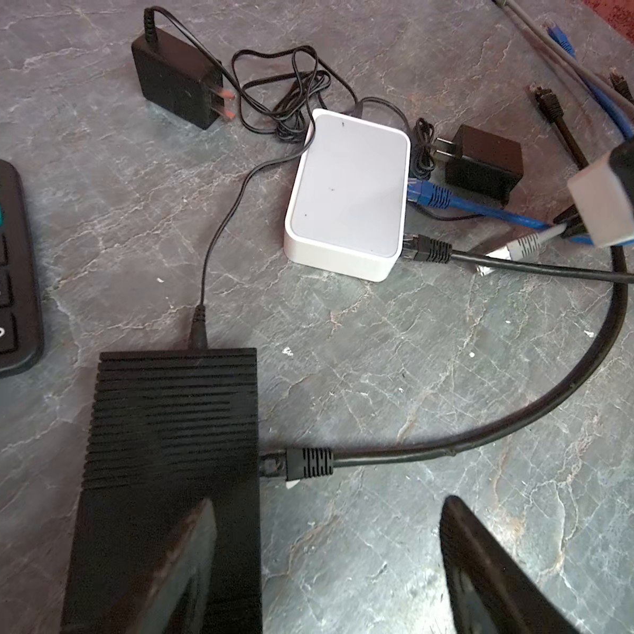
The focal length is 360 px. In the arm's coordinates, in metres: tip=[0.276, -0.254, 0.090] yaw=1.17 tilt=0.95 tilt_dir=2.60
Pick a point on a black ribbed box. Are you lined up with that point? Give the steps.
Black ribbed box: pixel (174, 412)
Where the gripper would land if lowered straight down: (290, 516)
Error right in the image ~ -0.052 m
Error up in the image ~ 0.036 m
Image right, in the arm's axes = (cos(yaw), sin(yaw)) = (cos(1.17), sin(1.17)) = (0.390, 0.921)
Image up, in the arm's axes = (-sin(yaw), cos(yaw)) = (-0.921, 0.390)
Move = error right * image right + error up * image up = -0.052 * (0.390, 0.921) + 0.036 * (-0.921, 0.390) = (-0.053, -0.034) m
Target = tip + move = (0.276, -0.254) + (-0.053, -0.034) = (0.223, -0.288) m
Length of the move = sqrt((-0.053)**2 + (-0.034)**2) = 0.063 m
Lined up (within 0.02 m)? 0.063 >= 0.02, so no
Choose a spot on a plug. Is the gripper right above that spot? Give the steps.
Plug: pixel (484, 168)
Where the gripper would land if lowered straight down: (290, 516)
Error right in the image ~ 0.130 m
Error up in the image ~ 0.207 m
Image right, in the arm's axes = (cos(yaw), sin(yaw)) = (cos(1.17), sin(1.17)) = (0.390, 0.921)
Image up, in the arm's axes = (-sin(yaw), cos(yaw)) = (-0.921, 0.390)
Move = error right * image right + error up * image up = 0.130 * (0.390, 0.921) + 0.207 * (-0.921, 0.390) = (-0.140, 0.200) m
Target = tip + move = (0.276, -0.254) + (-0.140, 0.200) = (0.136, -0.054) m
Length of the move = sqrt((-0.140)**2 + 0.200**2) = 0.244 m
Lined up (within 0.02 m)? 0.244 >= 0.02, so no
